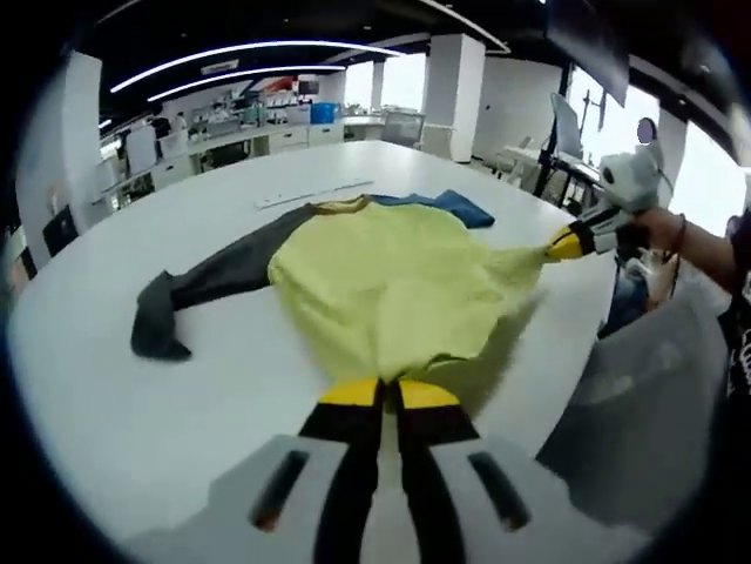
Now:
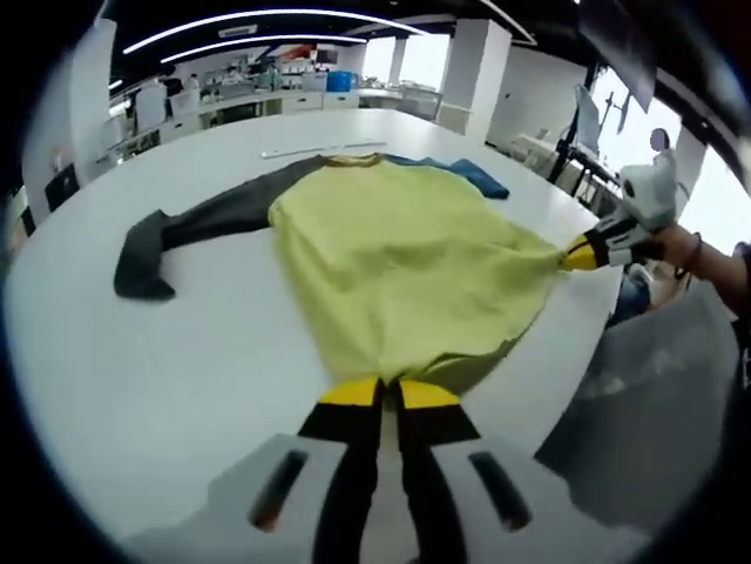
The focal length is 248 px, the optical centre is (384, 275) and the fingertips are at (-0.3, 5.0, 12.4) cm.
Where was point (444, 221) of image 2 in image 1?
[432, 258]
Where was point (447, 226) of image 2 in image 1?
[435, 262]
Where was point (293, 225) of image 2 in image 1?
[294, 280]
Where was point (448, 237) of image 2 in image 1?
[437, 272]
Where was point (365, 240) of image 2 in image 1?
[361, 283]
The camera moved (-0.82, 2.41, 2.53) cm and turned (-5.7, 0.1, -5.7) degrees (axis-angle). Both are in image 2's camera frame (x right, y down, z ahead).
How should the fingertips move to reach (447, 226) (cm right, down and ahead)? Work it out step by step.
In image 1: (435, 262)
Lens distortion: too large to triangulate
Depth by eye ~ 28.0 cm
Right of the camera ~ 7.4 cm
Down from the camera ~ -5.8 cm
From the fingertips = (right, down, depth) - fingertips = (7.4, -5.8, 28.0) - (-0.3, 5.0, 12.4) = (7.7, -10.8, 15.6) cm
Between the fingers? no
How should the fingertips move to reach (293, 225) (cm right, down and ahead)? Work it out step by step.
In image 1: (294, 280)
Lens distortion: too large to triangulate
Depth by eye ~ 24.9 cm
Right of the camera ~ -9.7 cm
Down from the camera ~ -5.4 cm
From the fingertips = (right, down, depth) - fingertips = (-9.7, -5.4, 24.9) - (-0.3, 5.0, 12.4) = (-9.4, -10.4, 12.5) cm
Between the fingers? no
